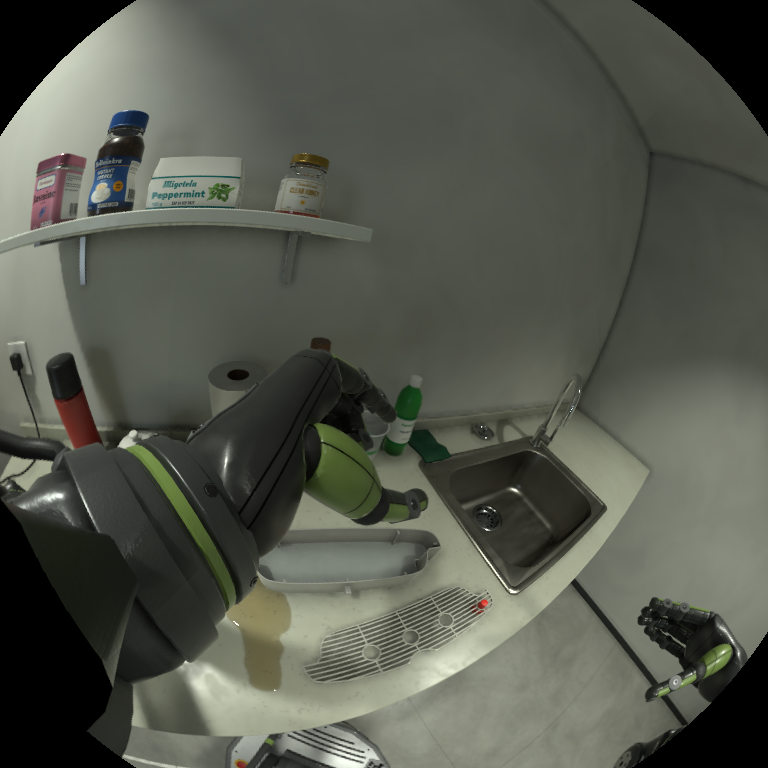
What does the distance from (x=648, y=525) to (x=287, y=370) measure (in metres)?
1.788

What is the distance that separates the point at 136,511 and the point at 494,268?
30.57 inches

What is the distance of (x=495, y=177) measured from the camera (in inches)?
19.87

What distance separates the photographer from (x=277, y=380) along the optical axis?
10.5 cm

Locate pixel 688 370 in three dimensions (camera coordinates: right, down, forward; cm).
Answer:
(146.0, -6.5, 73.2)

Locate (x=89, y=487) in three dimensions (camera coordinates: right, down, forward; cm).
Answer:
(-5.8, 2.1, 2.9)

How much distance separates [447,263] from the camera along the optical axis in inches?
23.21

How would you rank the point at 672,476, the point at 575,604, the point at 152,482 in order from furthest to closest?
the point at 575,604
the point at 672,476
the point at 152,482

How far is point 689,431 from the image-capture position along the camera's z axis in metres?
0.716

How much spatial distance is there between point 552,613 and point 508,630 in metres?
1.353

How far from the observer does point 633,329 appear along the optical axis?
1.011 m

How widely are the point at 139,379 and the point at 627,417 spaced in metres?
1.930

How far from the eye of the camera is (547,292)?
779 mm

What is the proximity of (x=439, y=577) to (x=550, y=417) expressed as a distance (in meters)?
0.683

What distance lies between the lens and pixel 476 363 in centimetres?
80.3

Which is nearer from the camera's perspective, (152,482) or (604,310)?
(152,482)

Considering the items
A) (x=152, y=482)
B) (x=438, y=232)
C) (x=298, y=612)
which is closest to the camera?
(x=152, y=482)

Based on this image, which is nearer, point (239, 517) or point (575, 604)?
point (239, 517)

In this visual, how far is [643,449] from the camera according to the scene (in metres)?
0.950

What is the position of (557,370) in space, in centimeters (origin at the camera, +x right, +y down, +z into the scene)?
(77.2, -6.0, 105.8)

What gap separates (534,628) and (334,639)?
4.780ft

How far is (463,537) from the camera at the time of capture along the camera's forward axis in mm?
509

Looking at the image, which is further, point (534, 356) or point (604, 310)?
point (604, 310)
